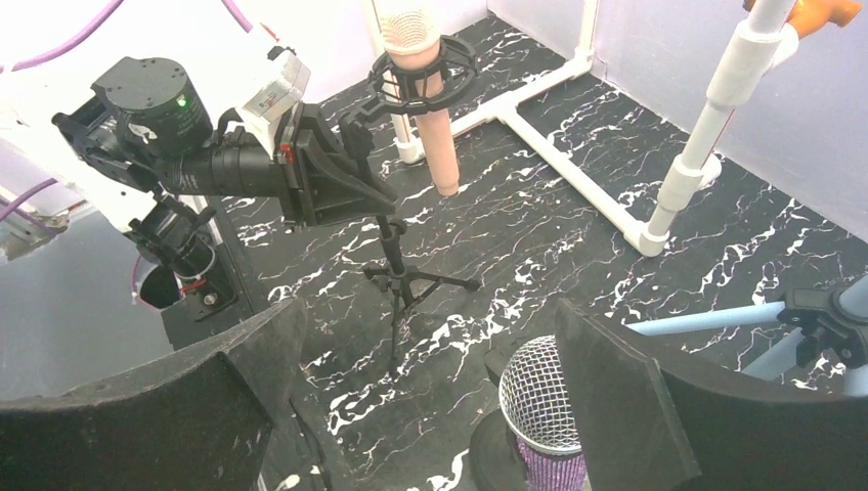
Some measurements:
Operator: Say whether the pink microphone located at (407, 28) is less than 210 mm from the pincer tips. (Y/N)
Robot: N
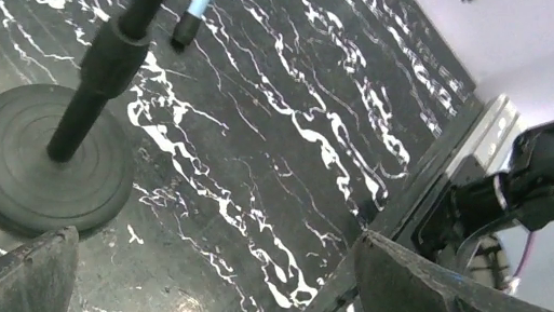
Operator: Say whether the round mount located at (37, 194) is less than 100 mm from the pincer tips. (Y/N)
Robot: N
